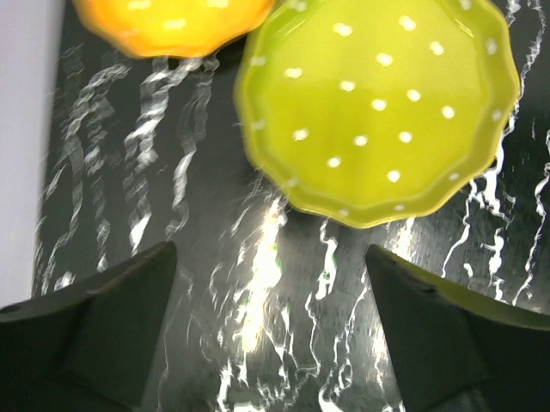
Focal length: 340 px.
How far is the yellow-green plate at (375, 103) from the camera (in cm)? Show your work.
Real span ≈ 19.3 cm
Opposite edges: (240, 113), (509, 113)
Apparent span = 509 - 240 = 269 px
Distance = focal length × real span / apparent span = 340 × 19.3 / 269 = 24.4 cm
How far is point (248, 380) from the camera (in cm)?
30.6
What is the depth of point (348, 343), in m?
0.286
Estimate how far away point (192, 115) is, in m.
0.294
